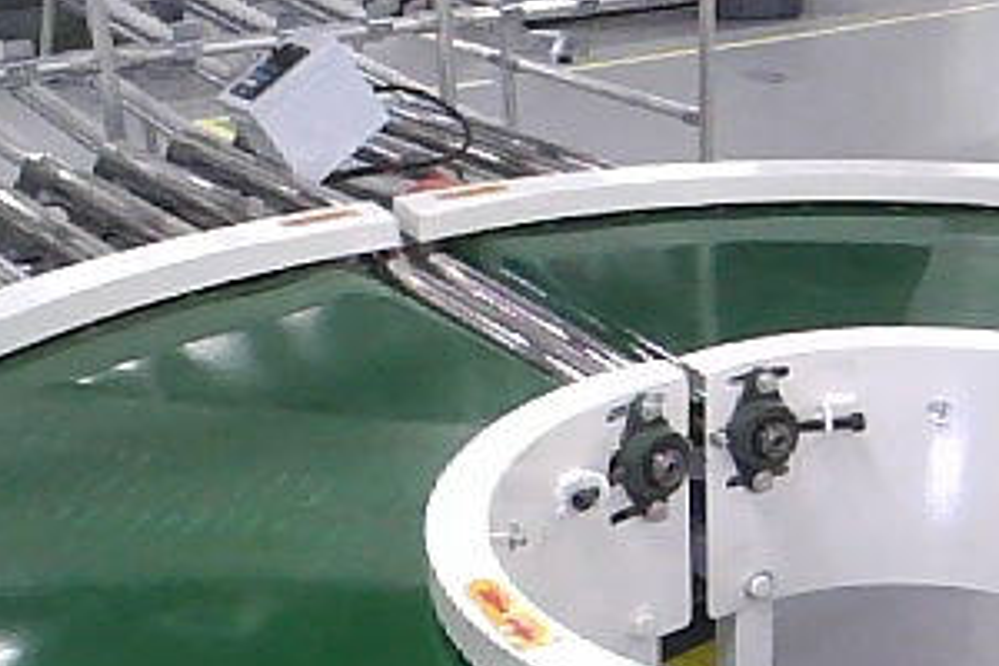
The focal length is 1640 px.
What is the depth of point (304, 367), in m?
1.408
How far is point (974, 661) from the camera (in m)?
2.454
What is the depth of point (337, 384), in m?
1.390
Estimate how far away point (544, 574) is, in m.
1.235
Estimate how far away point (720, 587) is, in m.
1.402
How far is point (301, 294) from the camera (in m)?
1.633
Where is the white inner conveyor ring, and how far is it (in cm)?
(824, 561), 142.7 cm
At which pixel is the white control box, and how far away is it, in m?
(311, 111), 2.061 m
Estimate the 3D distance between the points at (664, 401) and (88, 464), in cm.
44.4
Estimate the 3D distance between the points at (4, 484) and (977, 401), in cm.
75.8
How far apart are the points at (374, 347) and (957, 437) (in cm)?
51.3
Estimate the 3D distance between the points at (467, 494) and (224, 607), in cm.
17.3
